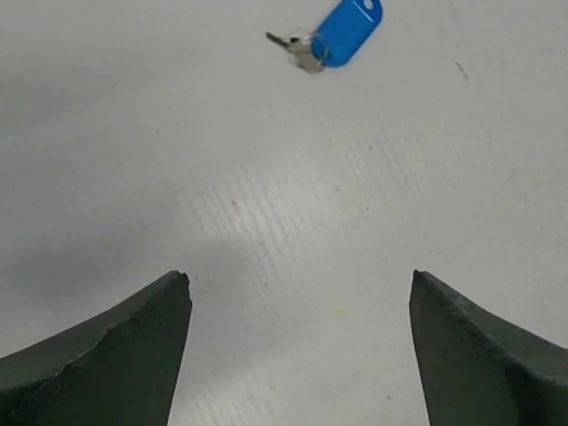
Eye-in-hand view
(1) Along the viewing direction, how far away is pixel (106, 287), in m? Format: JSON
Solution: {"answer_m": 0.217}
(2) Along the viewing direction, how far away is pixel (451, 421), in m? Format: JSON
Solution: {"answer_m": 0.106}
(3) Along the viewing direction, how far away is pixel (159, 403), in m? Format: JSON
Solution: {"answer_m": 0.117}
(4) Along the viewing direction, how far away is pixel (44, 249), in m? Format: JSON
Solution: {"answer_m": 0.209}
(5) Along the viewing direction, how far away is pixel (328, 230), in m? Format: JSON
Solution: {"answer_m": 0.251}
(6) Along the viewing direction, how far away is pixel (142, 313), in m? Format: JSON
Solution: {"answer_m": 0.107}
